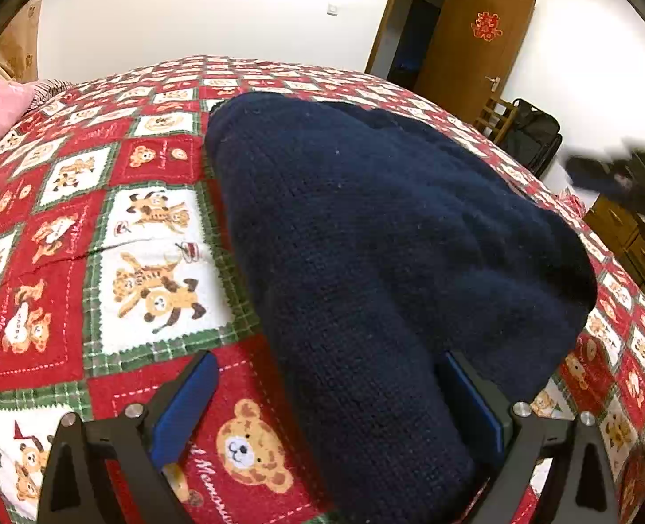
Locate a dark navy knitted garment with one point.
<378, 249>
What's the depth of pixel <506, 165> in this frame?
51.2 centimeters
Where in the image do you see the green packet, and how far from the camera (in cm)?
The camera can't see the green packet from here.
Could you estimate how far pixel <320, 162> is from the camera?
12.5 centimeters
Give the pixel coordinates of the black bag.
<529, 133>
